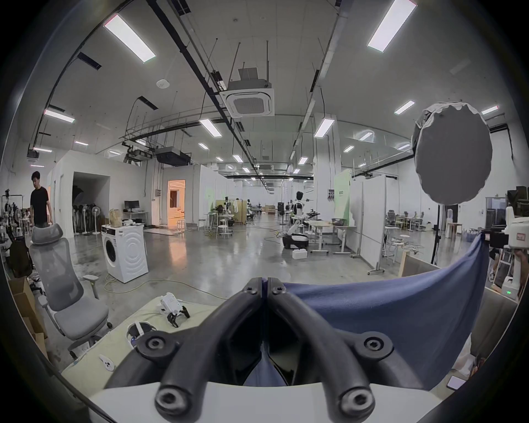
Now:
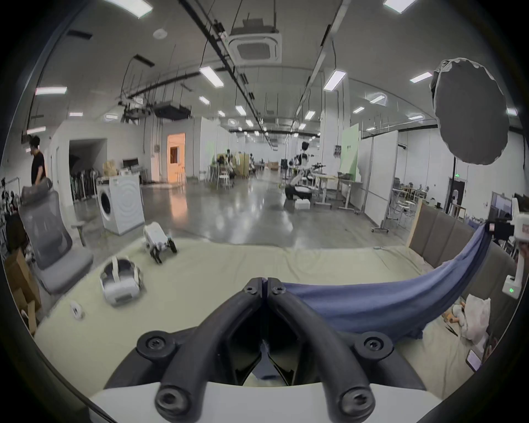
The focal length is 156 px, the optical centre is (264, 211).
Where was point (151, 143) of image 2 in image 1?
[153, 186]
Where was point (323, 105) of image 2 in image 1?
[315, 151]
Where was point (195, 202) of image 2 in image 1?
[195, 253]
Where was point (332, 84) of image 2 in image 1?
[322, 132]
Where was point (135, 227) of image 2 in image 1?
[139, 277]
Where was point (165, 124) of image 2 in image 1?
[166, 168]
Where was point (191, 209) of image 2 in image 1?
[191, 260]
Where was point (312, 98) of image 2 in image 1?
[304, 143]
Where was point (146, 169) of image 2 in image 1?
[147, 212]
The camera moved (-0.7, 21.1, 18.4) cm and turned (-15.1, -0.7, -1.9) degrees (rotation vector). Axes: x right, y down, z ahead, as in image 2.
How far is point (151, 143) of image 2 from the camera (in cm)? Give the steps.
Same point in image 1: (153, 186)
Lens distortion: too large to triangulate
Estimated depth ≈ 539.1 cm
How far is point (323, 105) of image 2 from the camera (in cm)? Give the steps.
Same point in image 1: (315, 151)
Lens distortion: too large to triangulate
Estimated depth ≈ 491.7 cm
